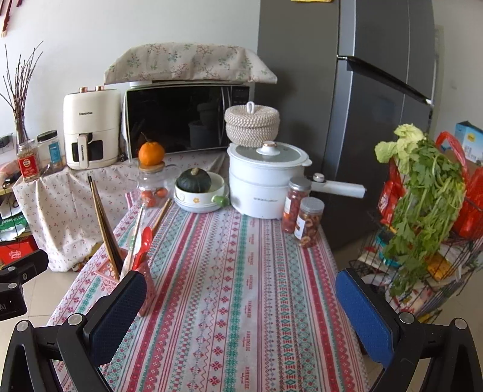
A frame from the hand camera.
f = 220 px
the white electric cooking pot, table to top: 19.3 cm
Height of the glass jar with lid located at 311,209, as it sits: 11.8 cm
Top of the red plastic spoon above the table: 16.4 cm
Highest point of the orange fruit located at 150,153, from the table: 20.3 cm
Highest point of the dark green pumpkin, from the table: 12.1 cm
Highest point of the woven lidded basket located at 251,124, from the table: 29.6 cm
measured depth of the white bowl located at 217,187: 66.9 cm
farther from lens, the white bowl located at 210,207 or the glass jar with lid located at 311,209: The white bowl
